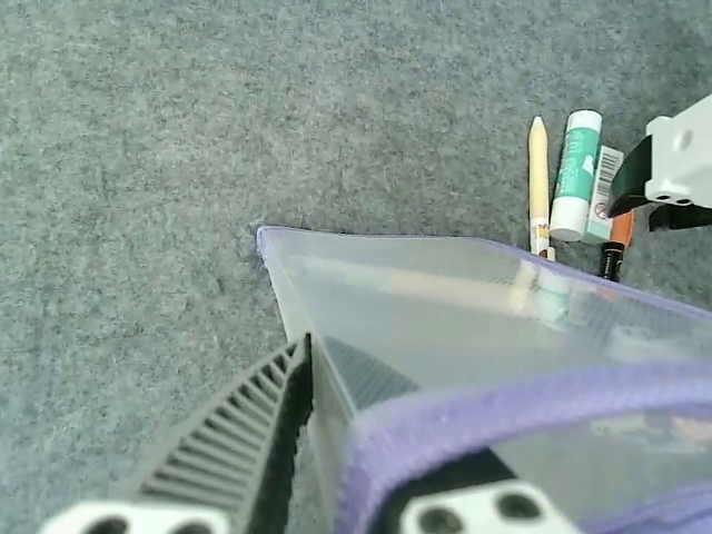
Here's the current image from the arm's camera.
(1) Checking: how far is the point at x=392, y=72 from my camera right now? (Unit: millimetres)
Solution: 309
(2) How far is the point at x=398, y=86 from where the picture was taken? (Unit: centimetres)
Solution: 30.8
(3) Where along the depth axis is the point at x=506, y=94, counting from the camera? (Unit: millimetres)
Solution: 322
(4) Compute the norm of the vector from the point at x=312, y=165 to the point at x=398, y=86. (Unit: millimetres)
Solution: 76
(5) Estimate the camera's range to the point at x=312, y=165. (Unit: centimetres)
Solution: 28.7
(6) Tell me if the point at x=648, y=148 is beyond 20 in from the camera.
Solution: No
